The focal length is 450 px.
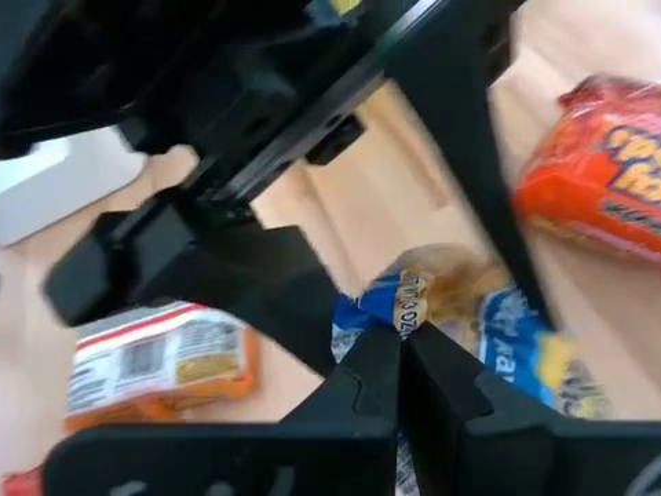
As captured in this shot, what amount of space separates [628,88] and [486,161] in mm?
222

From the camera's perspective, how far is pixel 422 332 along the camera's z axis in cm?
9.0

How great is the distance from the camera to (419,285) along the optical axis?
0.359ft

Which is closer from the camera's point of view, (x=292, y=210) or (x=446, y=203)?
(x=446, y=203)

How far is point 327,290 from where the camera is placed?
5.60 inches

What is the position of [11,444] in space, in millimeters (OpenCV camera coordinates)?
(-234, 145, 342)

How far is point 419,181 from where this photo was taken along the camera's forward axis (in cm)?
32.4

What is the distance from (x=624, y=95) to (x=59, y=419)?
1.431 ft

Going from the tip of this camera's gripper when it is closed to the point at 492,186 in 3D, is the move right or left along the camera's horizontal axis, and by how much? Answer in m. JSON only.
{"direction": "right", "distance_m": 0.020}

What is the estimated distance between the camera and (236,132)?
11.5cm

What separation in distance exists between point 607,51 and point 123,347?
15.91 inches

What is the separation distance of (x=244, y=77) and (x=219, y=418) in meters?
0.243

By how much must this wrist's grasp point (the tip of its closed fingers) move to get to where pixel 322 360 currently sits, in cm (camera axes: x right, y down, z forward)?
(-2.0, 1.3, 2.0)

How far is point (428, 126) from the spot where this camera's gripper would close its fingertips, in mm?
47

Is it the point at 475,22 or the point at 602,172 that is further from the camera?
the point at 602,172

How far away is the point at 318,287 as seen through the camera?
0.141m

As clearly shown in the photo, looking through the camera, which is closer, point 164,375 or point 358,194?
point 164,375

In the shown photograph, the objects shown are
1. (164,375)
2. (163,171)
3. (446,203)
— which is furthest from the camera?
(163,171)

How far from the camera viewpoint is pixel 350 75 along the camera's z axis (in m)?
0.116

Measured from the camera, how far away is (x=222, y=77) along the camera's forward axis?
0.107 metres

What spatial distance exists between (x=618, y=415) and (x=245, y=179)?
212mm

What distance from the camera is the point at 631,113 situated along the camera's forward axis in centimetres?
24.1

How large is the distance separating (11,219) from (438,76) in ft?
1.531

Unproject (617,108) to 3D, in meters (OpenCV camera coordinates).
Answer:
(0.166, -0.081, 0.246)

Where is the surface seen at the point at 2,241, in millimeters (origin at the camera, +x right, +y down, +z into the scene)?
(-318, -6, 453)

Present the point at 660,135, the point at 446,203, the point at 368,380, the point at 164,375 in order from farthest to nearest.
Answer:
the point at 446,203 > the point at 164,375 > the point at 660,135 > the point at 368,380

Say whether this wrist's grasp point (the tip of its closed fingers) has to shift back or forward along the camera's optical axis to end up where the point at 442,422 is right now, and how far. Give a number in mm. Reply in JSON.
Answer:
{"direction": "back", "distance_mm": 43}
